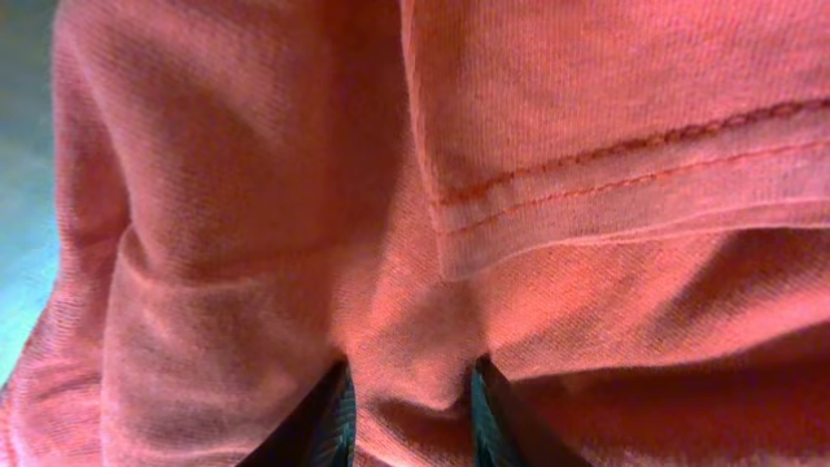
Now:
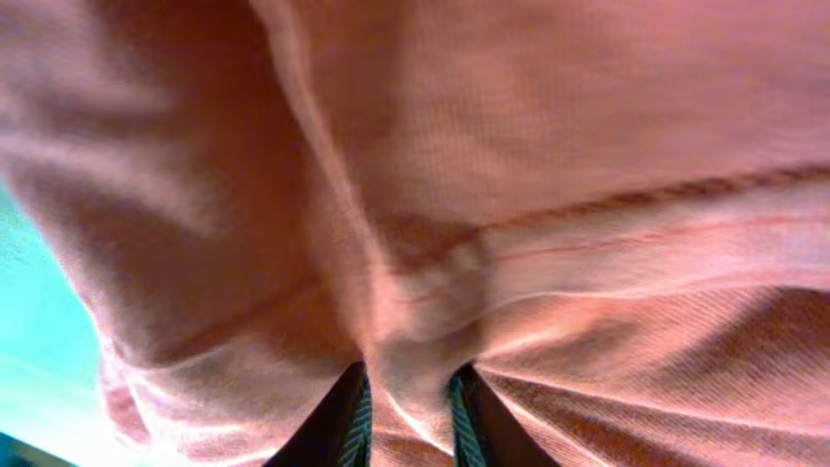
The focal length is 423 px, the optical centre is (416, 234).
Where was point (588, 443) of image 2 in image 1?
out of view
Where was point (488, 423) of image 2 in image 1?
on the gripper
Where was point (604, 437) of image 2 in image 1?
out of view
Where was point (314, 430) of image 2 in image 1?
on the gripper
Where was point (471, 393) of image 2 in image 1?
on the gripper
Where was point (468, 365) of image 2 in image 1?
on the gripper
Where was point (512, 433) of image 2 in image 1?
on the gripper
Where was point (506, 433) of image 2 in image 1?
on the gripper
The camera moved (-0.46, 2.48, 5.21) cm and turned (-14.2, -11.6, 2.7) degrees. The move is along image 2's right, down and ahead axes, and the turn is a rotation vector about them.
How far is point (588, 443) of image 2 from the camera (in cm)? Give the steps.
In image 1: out of view, so can't triangulate
Depth by eye ≈ 9.7 cm
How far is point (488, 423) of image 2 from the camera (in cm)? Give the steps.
In image 1: it moves with the camera, so can't triangulate
Depth by eye ≈ 6.5 cm
